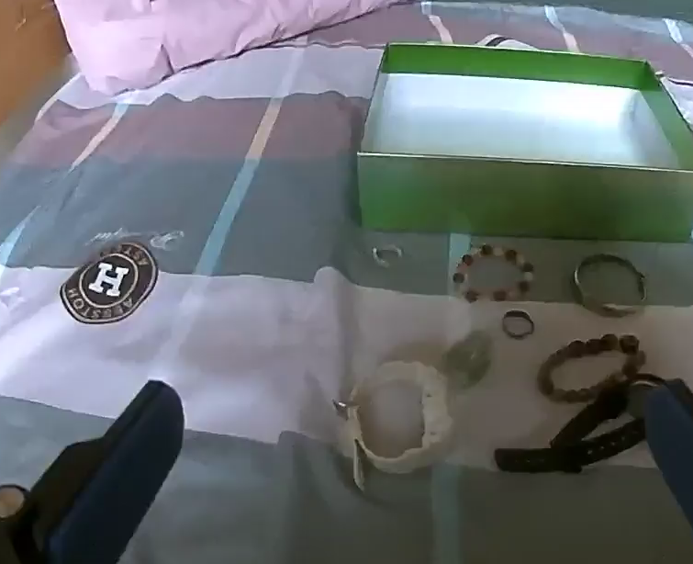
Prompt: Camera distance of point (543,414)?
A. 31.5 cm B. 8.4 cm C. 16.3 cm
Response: A. 31.5 cm

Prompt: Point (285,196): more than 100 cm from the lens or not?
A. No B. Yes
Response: A. No

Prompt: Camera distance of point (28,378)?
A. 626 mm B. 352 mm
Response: B. 352 mm

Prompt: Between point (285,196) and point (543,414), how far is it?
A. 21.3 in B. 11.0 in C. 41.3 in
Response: B. 11.0 in

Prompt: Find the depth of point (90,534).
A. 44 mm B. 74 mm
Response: B. 74 mm

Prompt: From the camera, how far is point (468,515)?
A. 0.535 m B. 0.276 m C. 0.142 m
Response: B. 0.276 m

